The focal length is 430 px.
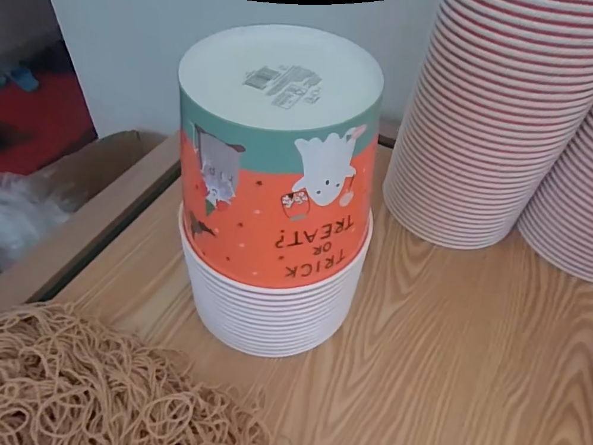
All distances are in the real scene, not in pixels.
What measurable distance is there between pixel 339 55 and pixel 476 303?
0.956 ft

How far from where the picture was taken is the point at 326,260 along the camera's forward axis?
31.0 cm

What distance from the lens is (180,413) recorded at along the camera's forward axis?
33.3 centimetres

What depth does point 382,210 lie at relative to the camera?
1.741 feet

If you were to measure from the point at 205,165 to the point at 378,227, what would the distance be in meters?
0.291

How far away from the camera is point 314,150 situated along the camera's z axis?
23.9 centimetres

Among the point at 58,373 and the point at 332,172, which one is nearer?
the point at 332,172

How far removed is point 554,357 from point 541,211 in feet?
0.534

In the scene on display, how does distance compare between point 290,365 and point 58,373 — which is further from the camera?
point 290,365

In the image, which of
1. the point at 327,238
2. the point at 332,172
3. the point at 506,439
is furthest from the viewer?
the point at 506,439

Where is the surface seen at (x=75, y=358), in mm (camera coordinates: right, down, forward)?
(-175, 108, 338)

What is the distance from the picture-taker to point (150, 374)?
1.130 feet

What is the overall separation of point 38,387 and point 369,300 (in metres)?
0.295

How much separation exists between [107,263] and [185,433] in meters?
0.207

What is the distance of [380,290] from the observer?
449mm

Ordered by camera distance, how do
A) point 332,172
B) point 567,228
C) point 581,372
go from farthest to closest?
1. point 567,228
2. point 581,372
3. point 332,172

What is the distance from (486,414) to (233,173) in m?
0.303

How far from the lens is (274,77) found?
0.931 feet

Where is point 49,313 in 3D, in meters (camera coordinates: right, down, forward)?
(-0.210, 0.077, 0.362)

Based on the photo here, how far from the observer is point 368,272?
1.512 feet

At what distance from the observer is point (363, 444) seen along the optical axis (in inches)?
13.81

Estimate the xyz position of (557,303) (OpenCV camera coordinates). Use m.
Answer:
(0.275, 0.085, 0.450)
